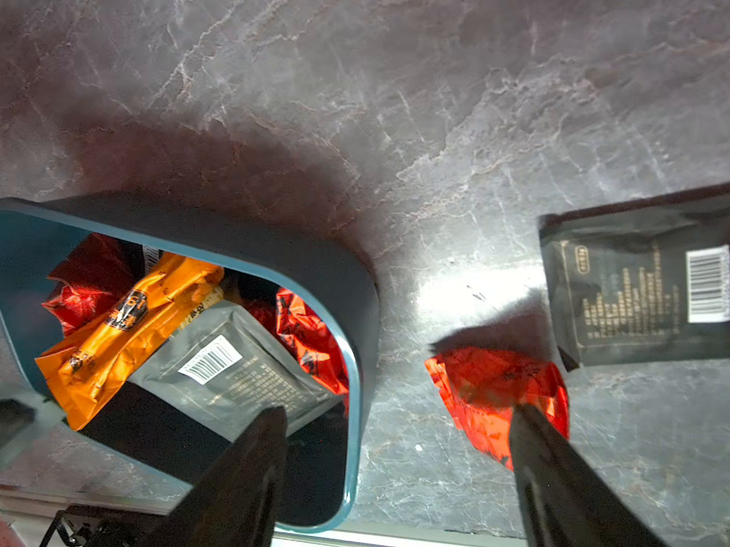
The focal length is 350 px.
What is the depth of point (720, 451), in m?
0.187
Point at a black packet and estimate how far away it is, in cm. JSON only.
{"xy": [655, 266], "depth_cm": 16.4}
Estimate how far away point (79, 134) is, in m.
0.245
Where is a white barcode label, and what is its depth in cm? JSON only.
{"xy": [710, 297], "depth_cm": 16.2}
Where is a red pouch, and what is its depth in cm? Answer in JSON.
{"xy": [95, 277], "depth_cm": 23.7}
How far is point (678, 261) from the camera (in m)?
0.160
